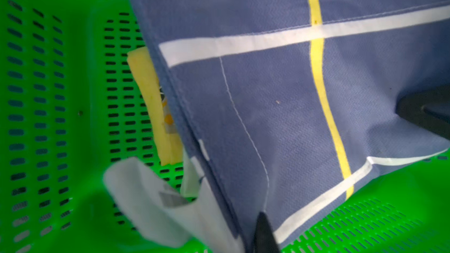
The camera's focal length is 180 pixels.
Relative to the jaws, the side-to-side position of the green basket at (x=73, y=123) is 0.128m left.
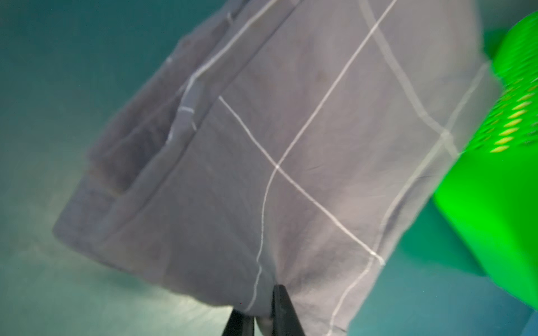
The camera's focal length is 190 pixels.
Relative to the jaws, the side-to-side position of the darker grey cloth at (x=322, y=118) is 0.033m right.
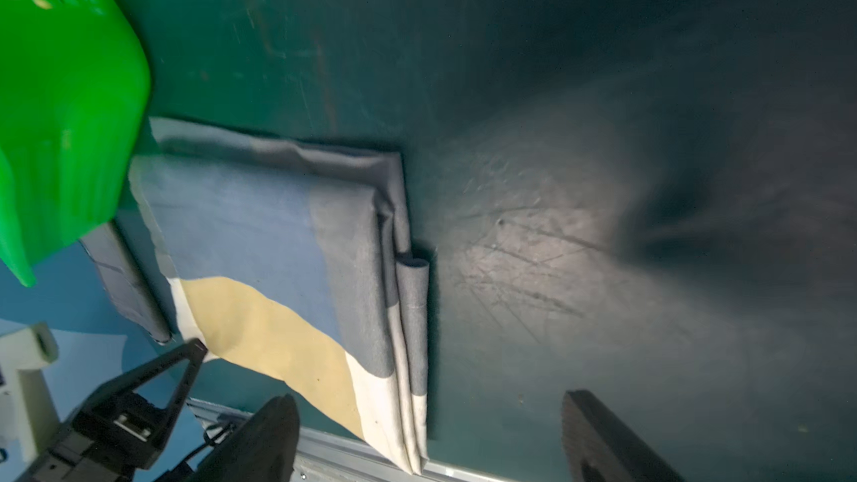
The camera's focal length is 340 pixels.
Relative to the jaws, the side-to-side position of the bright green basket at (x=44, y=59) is 0.201m left.
